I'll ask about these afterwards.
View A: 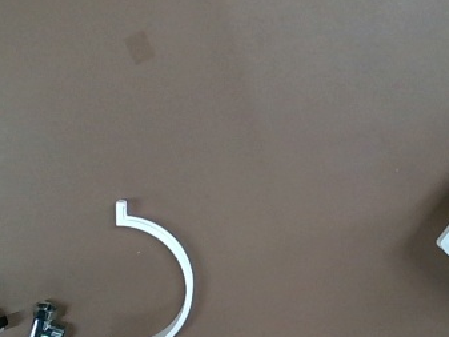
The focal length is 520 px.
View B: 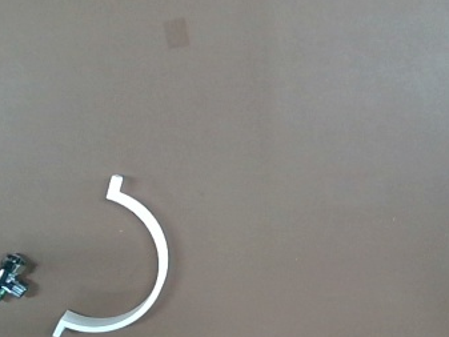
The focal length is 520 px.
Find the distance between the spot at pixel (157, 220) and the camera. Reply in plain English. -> I'd estimate 578 mm.
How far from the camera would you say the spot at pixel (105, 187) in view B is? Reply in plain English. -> I'd say 577 mm.
